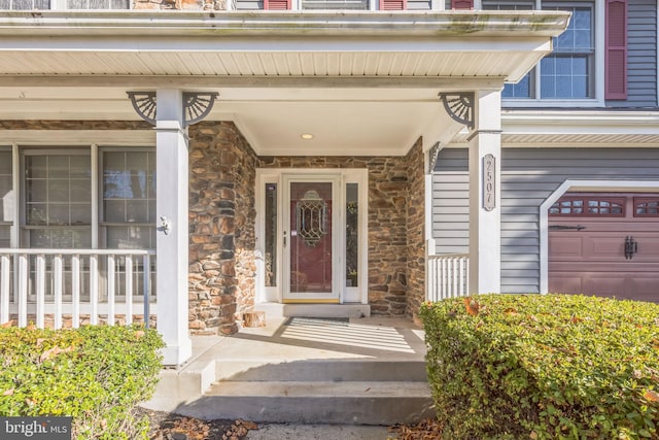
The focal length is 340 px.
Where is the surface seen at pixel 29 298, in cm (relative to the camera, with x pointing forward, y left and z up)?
(392, 342, -89)

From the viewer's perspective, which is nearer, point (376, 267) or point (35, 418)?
point (35, 418)

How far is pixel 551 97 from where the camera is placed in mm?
4539

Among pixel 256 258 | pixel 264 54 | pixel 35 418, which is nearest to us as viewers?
pixel 35 418

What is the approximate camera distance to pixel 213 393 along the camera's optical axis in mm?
2758

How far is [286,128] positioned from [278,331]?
2.43 meters

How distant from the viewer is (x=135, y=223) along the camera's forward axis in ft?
13.0

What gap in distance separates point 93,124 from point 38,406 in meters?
3.41

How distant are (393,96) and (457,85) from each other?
521mm

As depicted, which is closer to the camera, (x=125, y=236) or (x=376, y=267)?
(x=125, y=236)

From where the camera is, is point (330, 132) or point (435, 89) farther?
point (330, 132)

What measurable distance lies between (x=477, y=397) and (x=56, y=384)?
196 centimetres

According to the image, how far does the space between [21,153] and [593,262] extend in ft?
24.5

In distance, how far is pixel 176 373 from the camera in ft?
8.84

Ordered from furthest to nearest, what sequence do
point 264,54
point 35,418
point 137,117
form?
1. point 137,117
2. point 264,54
3. point 35,418

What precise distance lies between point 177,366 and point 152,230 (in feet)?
5.99

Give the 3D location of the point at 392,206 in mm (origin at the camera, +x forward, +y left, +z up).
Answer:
(5145, -946, 200)

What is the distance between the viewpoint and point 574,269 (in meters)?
4.89

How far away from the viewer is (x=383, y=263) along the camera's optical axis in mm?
5129

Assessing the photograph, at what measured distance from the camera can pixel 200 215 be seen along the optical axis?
3793 millimetres

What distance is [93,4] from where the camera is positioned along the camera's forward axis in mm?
3707

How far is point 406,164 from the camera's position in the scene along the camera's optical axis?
5133mm

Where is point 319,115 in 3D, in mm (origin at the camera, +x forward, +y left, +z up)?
(3715, 106, 1122)
